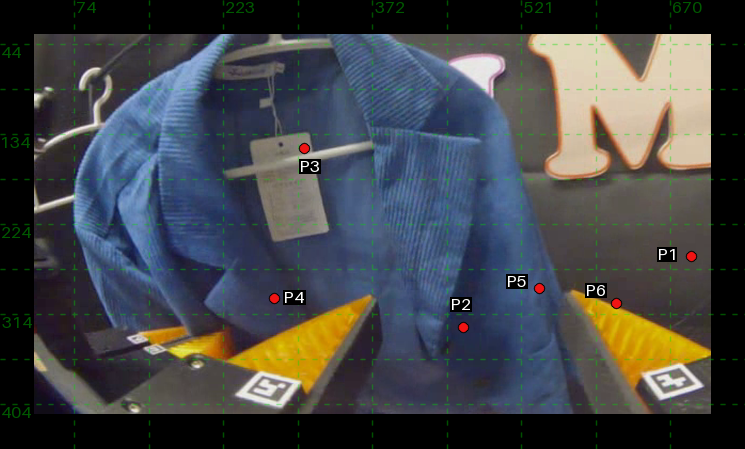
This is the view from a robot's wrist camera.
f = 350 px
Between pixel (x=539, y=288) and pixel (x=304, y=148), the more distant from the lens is pixel (x=539, y=288).
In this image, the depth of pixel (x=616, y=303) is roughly 0.536 m.
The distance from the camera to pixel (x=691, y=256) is 0.423 m.
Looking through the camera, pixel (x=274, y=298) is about 0.265 m away.
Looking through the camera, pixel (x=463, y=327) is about 0.349 m away.
